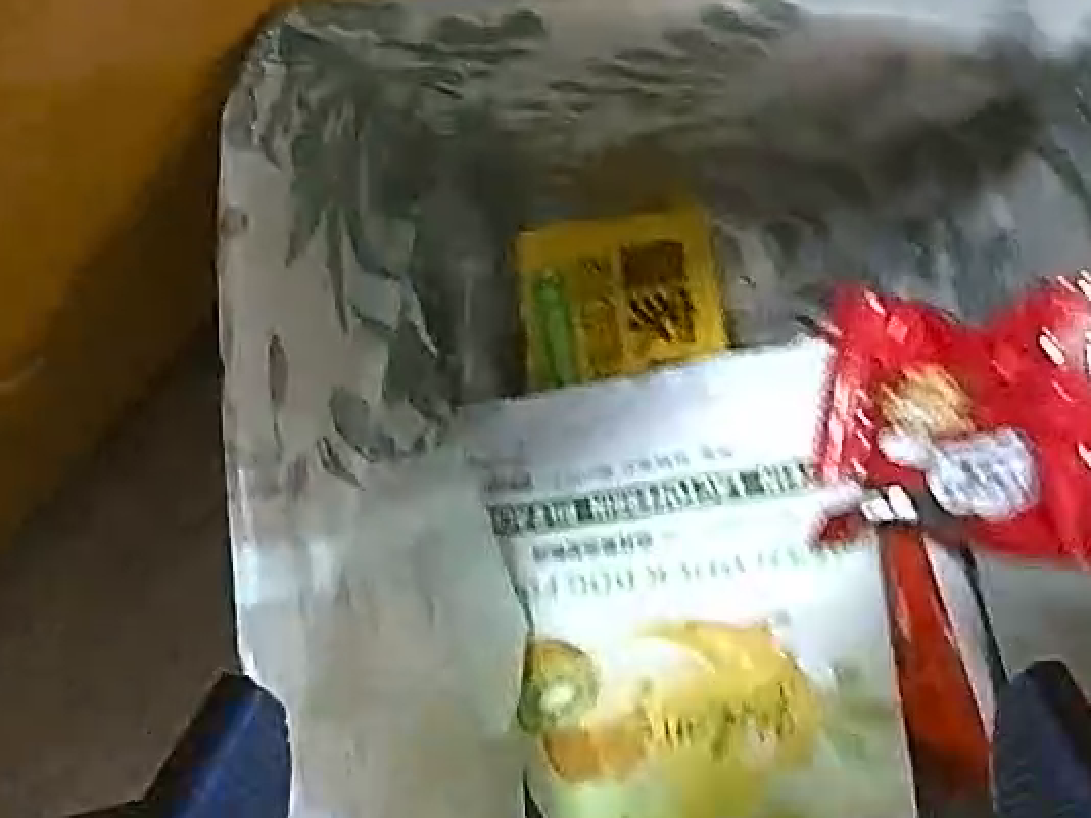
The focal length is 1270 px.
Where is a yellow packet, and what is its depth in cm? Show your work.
Location: (622, 301)
Edges: (517, 311), (721, 283)
Size in pixels = sqrt((721 - 517)^2 + (311 - 283)^2) = 206 px
Actual size: about 6.0 cm
Distance from the camera = focal length * actual size / size in pixels = 1270 * 6.0 / 206 = 37.0 cm
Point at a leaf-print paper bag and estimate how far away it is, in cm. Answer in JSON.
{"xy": [244, 311], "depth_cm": 23.1}
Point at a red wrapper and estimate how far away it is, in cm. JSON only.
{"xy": [979, 424], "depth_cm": 30.7}
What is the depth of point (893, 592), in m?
0.337
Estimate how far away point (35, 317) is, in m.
0.249
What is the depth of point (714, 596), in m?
0.345
